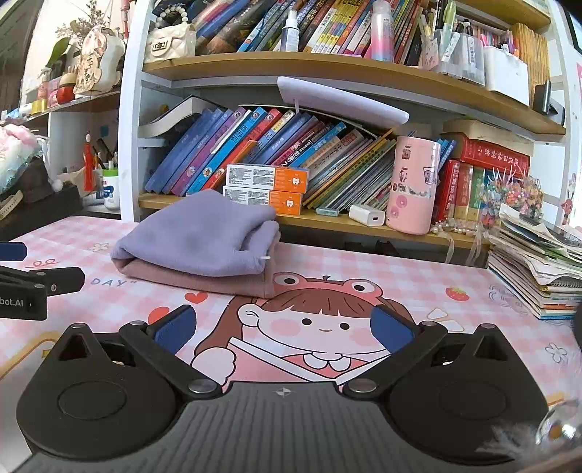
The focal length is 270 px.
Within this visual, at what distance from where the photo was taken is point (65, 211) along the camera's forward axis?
52.3 centimetres

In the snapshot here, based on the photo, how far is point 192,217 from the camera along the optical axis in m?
0.37

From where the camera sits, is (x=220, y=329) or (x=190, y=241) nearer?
(x=220, y=329)

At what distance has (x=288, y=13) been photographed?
395mm

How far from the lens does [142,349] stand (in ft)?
0.22

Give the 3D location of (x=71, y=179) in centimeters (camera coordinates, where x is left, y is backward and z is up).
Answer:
(58.9, -58.2, 17.7)

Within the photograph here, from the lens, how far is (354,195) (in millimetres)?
509

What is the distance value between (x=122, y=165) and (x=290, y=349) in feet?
1.62

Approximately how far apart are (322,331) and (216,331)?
0.10m

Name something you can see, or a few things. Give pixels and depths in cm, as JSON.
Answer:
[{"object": "pink cylinder", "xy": [413, 186], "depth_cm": 41.1}]

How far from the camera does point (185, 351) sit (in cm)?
20.2

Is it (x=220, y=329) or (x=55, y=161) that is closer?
(x=220, y=329)

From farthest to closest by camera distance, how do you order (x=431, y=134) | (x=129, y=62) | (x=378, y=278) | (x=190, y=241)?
1. (x=431, y=134)
2. (x=129, y=62)
3. (x=378, y=278)
4. (x=190, y=241)

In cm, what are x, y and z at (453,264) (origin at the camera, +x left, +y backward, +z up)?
(-31.5, -42.4, -4.0)

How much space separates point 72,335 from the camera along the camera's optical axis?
0.215 feet

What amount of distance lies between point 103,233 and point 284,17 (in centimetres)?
56.4

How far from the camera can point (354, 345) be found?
0.746ft

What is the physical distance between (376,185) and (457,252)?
8.19 inches
